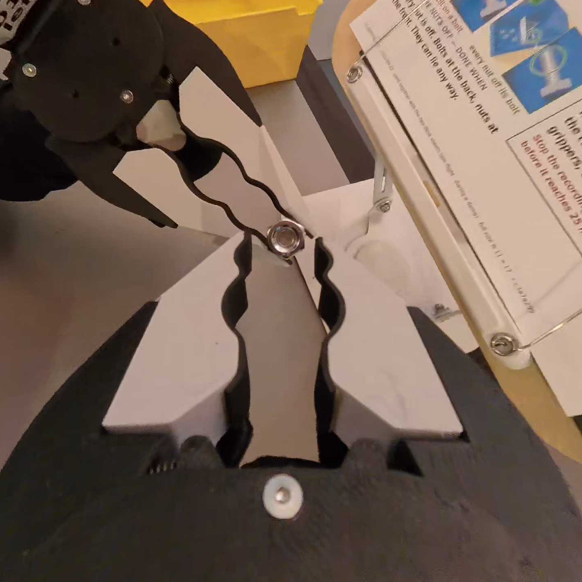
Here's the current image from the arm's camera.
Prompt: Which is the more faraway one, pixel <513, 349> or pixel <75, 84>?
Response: Pixel <513, 349>.

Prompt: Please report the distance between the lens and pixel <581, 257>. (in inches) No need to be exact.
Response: 7 in.

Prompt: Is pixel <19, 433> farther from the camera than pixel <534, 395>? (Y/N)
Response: Y.

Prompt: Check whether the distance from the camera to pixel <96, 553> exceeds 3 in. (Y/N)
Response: N.

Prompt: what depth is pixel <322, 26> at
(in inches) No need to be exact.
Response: 19 in.

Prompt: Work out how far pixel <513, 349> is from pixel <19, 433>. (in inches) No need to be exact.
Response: 14 in.

